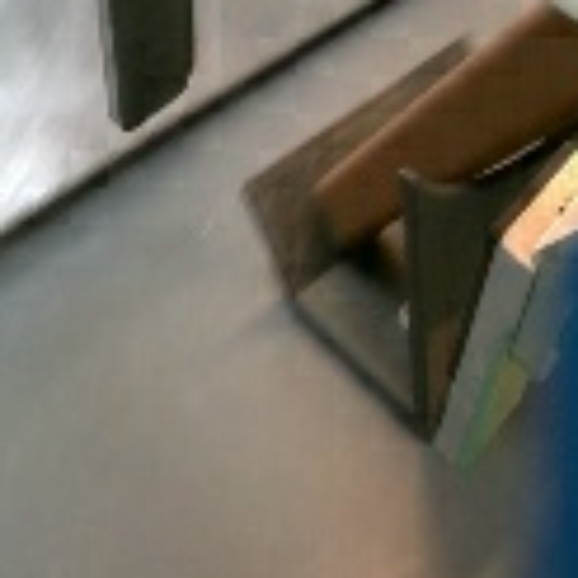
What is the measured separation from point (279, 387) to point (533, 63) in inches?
5.11

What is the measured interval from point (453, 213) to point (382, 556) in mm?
79

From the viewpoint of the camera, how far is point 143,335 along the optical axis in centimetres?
31.1

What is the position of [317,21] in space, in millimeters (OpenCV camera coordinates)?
(16, -119, 454)

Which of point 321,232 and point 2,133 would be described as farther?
point 2,133

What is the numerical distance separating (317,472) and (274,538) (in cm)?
2.4

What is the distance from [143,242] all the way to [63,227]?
54 mm

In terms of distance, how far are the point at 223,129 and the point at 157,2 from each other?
0.255m

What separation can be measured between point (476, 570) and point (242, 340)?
0.398 ft

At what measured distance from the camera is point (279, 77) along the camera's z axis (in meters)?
0.443

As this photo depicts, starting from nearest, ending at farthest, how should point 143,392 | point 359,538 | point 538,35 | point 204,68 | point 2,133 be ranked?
point 538,35
point 359,538
point 143,392
point 2,133
point 204,68

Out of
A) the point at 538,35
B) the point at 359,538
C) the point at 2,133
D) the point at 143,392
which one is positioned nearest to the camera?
the point at 538,35

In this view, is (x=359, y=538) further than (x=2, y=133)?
No

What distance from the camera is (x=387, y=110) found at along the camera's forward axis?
323mm

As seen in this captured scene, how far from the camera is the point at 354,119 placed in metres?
0.318

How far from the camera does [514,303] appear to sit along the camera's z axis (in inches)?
4.31

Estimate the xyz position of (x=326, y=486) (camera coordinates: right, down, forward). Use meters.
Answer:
(0.012, 0.049, 0.241)

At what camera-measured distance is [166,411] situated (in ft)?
0.913

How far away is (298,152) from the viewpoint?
307 mm

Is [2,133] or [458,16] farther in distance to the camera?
[458,16]

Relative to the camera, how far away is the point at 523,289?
10.7cm

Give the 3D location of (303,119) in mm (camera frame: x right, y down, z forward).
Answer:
(7, -67, 404)

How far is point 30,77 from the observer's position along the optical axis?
1.293 feet
